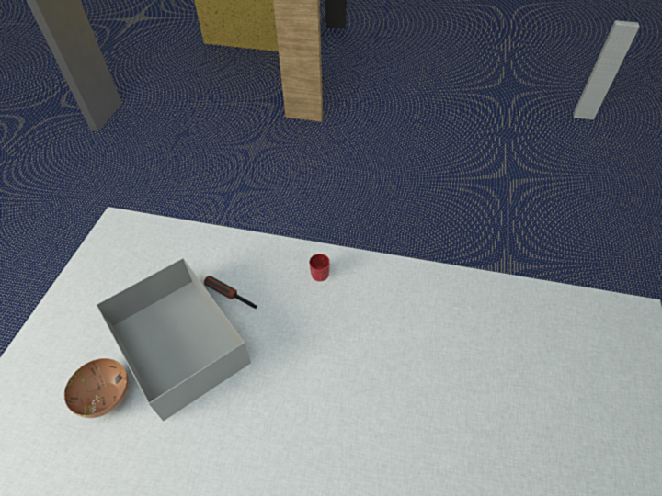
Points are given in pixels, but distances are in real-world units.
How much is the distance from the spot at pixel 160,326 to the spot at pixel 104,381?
Approx. 6 inches

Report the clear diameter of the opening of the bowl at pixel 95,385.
Approx. 4 inches

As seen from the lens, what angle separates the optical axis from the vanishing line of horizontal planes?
Approx. 51 deg

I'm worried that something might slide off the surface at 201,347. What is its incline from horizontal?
Approx. 0 deg

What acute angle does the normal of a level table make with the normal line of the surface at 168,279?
Approx. 90 deg

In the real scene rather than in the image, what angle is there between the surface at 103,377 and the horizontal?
Approx. 33 deg

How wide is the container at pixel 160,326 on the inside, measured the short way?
Approx. 7 inches

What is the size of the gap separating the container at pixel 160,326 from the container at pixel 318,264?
Approx. 8 inches

